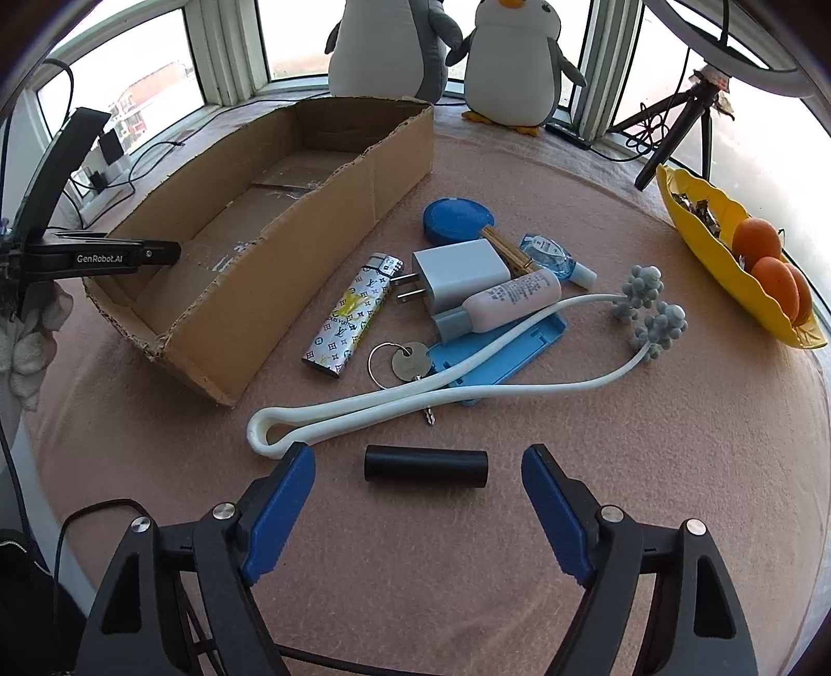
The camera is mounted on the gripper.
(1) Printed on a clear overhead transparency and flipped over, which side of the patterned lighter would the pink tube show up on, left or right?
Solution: left
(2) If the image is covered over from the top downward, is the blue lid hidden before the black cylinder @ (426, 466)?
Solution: yes
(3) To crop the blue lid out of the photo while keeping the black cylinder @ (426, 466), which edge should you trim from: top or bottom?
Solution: top
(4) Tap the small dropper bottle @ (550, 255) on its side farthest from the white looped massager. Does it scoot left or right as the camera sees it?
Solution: left
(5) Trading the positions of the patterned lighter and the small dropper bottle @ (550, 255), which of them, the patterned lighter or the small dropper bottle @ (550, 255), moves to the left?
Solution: the small dropper bottle
